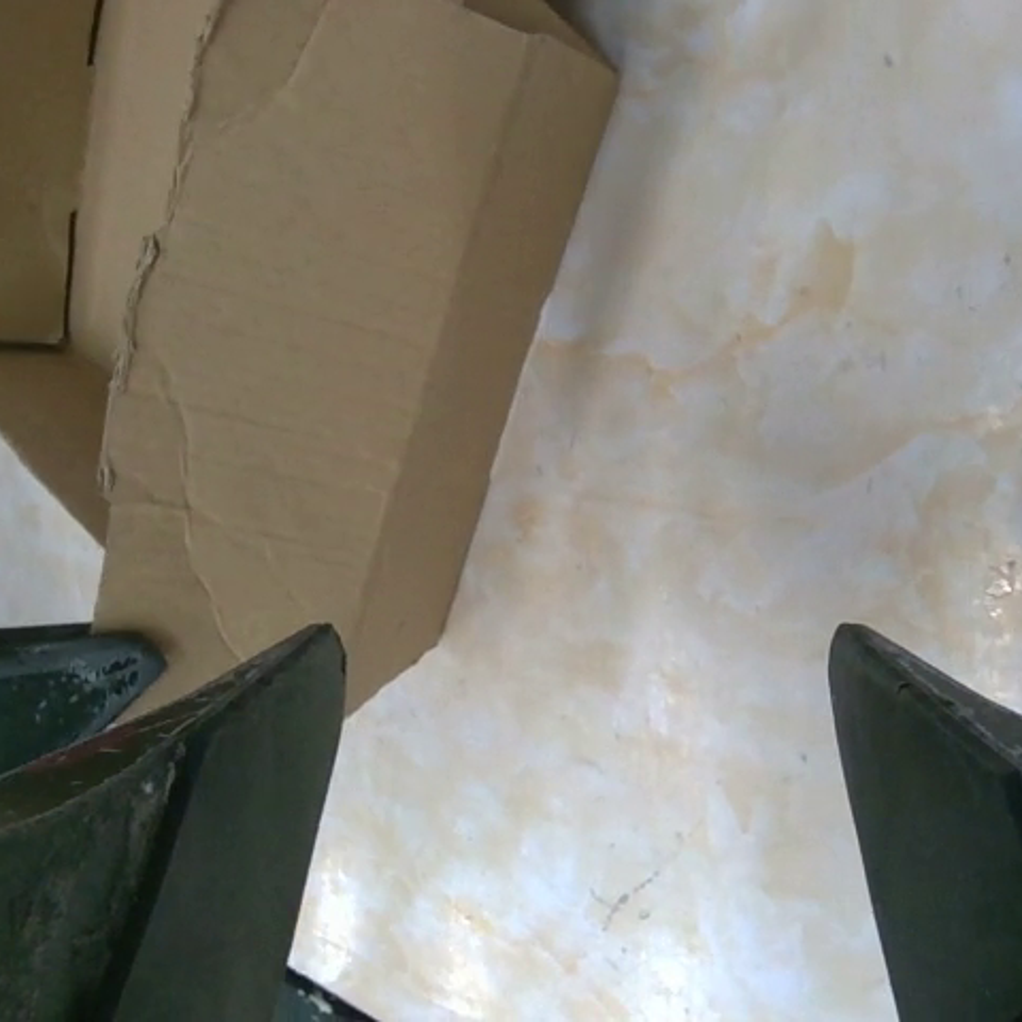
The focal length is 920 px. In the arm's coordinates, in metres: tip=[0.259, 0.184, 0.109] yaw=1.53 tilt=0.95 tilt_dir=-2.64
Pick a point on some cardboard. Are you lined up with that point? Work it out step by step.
Cardboard: at (394, 122)
Where the gripper would land if lowered straight down: (821, 569)
Gap right in the image ≈ -0.059 m
Gap up in the image ≈ 0.096 m
Image right, in the arm's axes = (cos(yaw), sin(yaw)) = (cos(1.53), sin(1.53)) = (0.041, 0.999)
Image up, in the arm's axes = (-sin(yaw), cos(yaw)) = (-0.999, 0.041)
Move = gap right × image right + gap up × image up = -0.059 × (0.041, 0.999) + 0.096 × (-0.999, 0.041) = (-0.098, -0.055) m
Target = tip + move = (0.259, 0.184) + (-0.098, -0.055) = (0.161, 0.129) m
Distance to move = √((-0.098)² + (-0.055)²) = 0.112 m
Lined up (within 0.02 m)? 0.112 ≥ 0.02, so no
